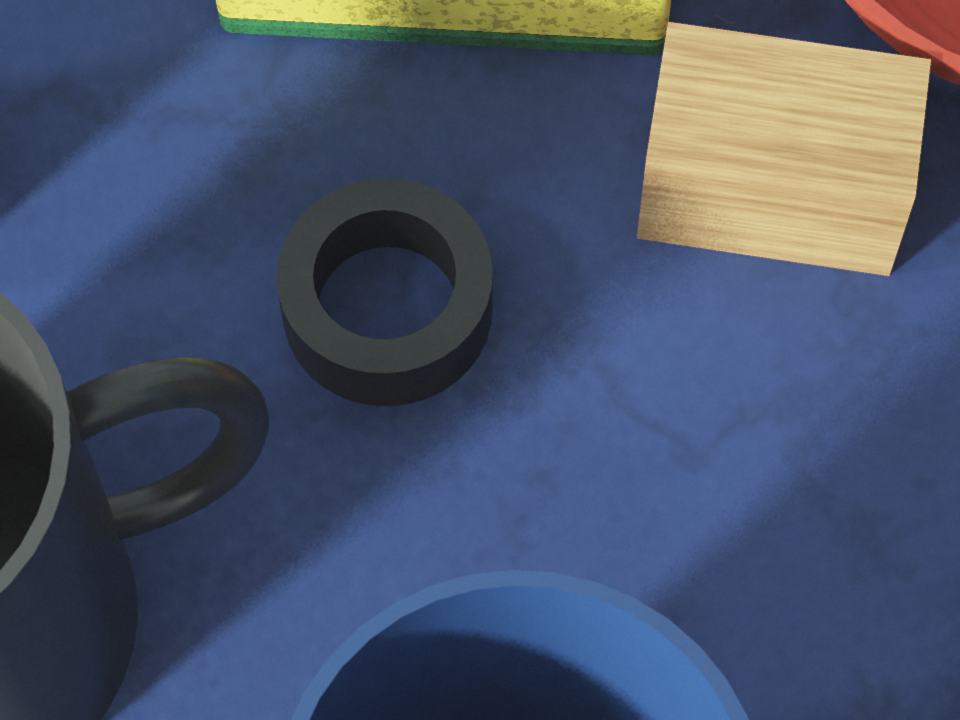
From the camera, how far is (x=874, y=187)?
22.31 inches

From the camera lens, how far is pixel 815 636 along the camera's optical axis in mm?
568

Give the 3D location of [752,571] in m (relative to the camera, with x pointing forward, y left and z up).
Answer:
(0.574, -0.060, -0.047)

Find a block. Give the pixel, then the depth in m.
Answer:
[783, 148], 0.571 m

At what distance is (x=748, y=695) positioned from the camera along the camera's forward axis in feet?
1.846

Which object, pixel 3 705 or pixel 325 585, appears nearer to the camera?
pixel 3 705

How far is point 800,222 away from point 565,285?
56 mm

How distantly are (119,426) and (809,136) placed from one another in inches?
6.59

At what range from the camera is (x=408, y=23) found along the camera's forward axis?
2.029ft

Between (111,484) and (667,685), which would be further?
(111,484)

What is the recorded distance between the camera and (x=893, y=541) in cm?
57.7

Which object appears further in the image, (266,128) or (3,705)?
(266,128)

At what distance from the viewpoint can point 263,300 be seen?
0.600 meters

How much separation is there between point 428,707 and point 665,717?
0.048 meters

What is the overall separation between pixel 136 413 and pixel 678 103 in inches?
5.90

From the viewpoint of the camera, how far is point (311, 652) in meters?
0.567

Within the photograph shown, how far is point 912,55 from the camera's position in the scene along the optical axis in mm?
590

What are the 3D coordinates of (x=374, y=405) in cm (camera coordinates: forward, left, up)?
(59.0, 2.4, -1.0)
